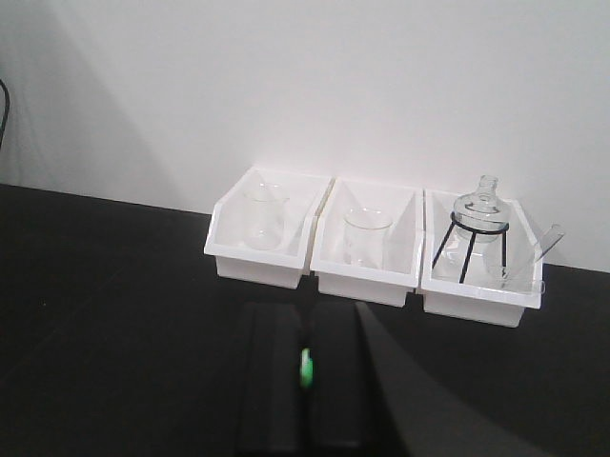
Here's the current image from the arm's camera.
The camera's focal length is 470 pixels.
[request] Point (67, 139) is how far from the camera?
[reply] It's about 94.0 cm away.
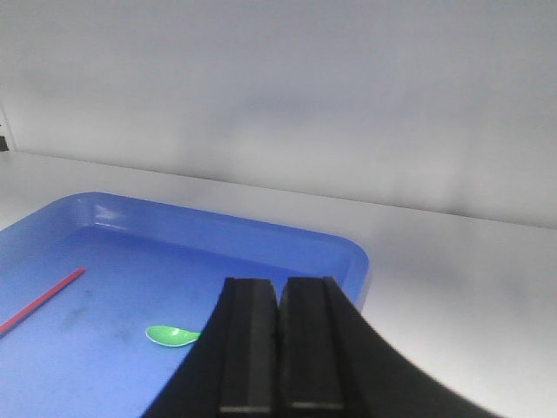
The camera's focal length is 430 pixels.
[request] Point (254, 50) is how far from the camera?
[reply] It's about 47.7 cm away.
